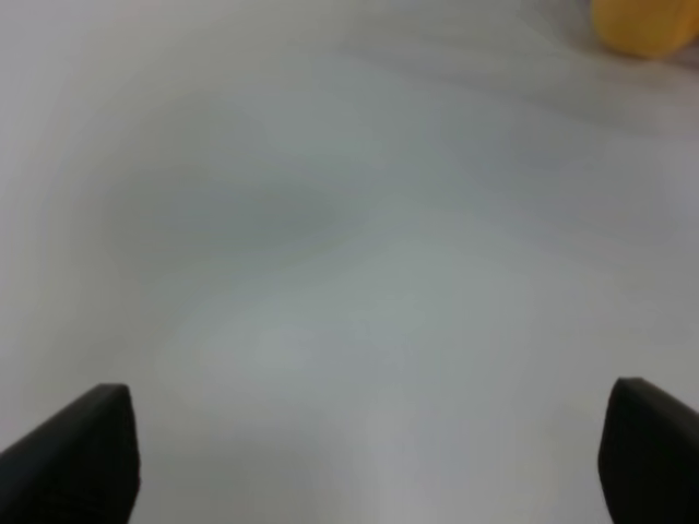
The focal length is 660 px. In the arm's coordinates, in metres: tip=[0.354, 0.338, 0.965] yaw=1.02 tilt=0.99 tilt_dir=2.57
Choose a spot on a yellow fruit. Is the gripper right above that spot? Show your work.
Yellow fruit: at (646, 28)
Where the gripper would land: below the image
Gap right in the image ≈ 0.198 m
Gap up in the image ≈ 0.335 m
Image right, in the arm's axes = (cos(yaw), sin(yaw)) = (cos(1.02), sin(1.02)) = (0.523, 0.852)
Image up, in the arm's axes = (-sin(yaw), cos(yaw)) = (-0.852, 0.523)
Move = gap right × image right + gap up × image up = 0.198 × (0.523, 0.852) + 0.335 × (-0.852, 0.523) = (-0.182, 0.344) m
New position = tip + move = (0.354, 0.338) + (-0.182, 0.344) = (0.172, 0.682) m
Distance to move = √((-0.182)² + 0.344²) = 0.389 m
Lined up (within 0.02 m)? 0.389 ≥ 0.02, so no
